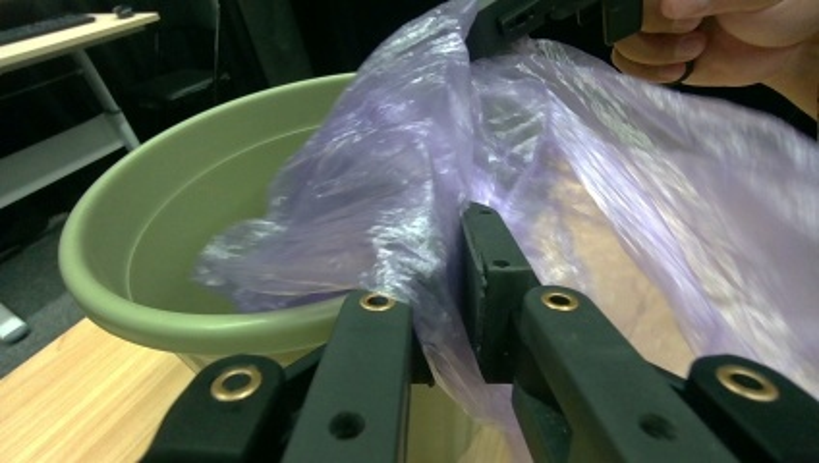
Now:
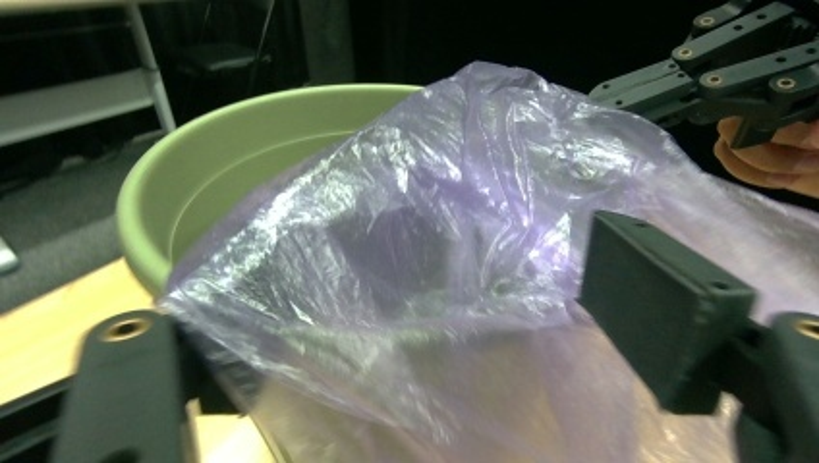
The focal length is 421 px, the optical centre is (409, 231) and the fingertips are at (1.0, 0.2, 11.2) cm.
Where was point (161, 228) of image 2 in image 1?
[110, 263]
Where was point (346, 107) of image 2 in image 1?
[289, 106]
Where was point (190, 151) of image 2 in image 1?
[138, 178]
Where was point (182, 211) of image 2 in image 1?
[135, 244]
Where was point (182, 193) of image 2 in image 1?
[129, 225]
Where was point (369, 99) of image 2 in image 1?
[310, 94]
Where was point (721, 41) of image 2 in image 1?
out of view
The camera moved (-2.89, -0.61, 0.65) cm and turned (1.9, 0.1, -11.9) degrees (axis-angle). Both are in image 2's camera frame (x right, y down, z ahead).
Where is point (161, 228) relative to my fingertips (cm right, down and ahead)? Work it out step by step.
In image 1: (110, 263)
Lens distortion: small
Corrected for the turn = (110, 263) rotated by (-1.9, -0.1, 11.9) degrees = (107, 214)
Disparity in x = 107 - 161 = -54 px
Pixels from centre = 107 - 409 = -302 px
Depth = (focal length * move right - pixels from centre * move ahead) / disparity = (421 * (-2.89) - (-302) * 0.65) / (-54) = (-1216.69 - (-196.3)) / (-54) = -1020.39 / (-54) = 18.9 cm
Right of the camera ≈ -11.3 cm
Down from the camera ≈ -0.1 cm
Offset = (right, down, depth) - fingertips = (-11.3, -0.1, 18.9) - (1.0, 0.2, 11.2) = (-12.3, -0.3, 7.7) cm
Is that point where the fingertips would close? no
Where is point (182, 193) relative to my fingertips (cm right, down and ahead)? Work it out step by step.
In image 1: (129, 225)
Lens distortion: small
Corrected for the turn = (129, 225) rotated by (-1.9, -0.1, 11.9) degrees = (134, 181)
Disparity in x = 134 - 182 = -48 px
Pixels from centre = 134 - 409 = -275 px
Depth = (focal length * move right - pixels from centre * move ahead) / disparity = (421 * (-2.89) - (-275) * 0.65) / (-48) = (-1216.69 - (-178.75)) / (-48) = -1037.94 / (-48) = 21.6 cm
Right of the camera = (x - centre x) * depth / focal length = (182 - 409) * 21.6 / 421 = -11.6 cm
Down from the camera = (y - centre y) * depth / focal length = (193 - 231) * 21.6 / 421 = -1.9 cm
Offset = (right, down, depth) - fingertips = (-11.6, -1.9, 21.6) - (1.0, 0.2, 11.2) = (-12.6, -2.1, 10.4) cm
Is that point where the fingertips would close? no
